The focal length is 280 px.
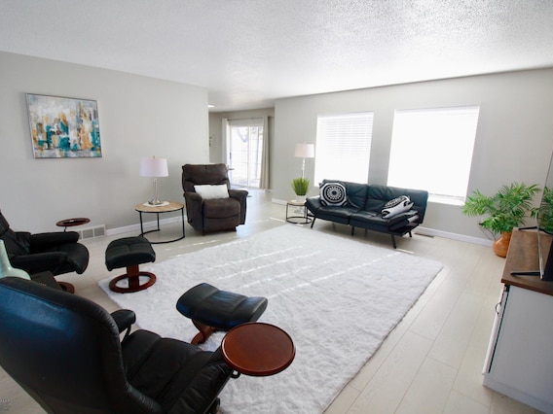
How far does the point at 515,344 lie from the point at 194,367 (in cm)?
181

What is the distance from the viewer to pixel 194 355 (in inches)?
53.9

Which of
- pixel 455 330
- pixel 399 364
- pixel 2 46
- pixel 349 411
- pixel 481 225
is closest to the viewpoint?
pixel 349 411

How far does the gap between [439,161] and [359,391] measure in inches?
165

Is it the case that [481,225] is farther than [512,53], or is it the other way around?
[481,225]

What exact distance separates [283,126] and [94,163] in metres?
4.01

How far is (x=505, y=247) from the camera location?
396 centimetres

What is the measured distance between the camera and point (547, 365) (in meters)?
1.63

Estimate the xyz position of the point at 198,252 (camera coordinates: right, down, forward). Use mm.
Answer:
(-1050, 602, 3711)

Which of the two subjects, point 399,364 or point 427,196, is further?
point 427,196

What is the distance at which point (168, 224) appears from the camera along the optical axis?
5050mm

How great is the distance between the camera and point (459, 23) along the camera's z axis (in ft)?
8.09

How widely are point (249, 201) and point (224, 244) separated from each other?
3.12 metres

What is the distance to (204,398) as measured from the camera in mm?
1051

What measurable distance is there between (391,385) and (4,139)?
470 cm

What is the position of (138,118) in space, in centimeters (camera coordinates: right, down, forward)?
(-222, -143, 444)

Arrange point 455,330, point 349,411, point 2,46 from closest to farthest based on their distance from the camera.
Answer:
1. point 349,411
2. point 455,330
3. point 2,46

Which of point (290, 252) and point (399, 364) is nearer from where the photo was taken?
point (399, 364)

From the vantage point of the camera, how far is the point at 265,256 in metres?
3.67

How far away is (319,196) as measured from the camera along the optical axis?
5.24 meters

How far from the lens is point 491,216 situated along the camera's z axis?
4.25m

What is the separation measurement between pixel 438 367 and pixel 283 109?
5718 millimetres

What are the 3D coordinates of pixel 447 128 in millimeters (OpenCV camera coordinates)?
(2714, -1252, 4641)
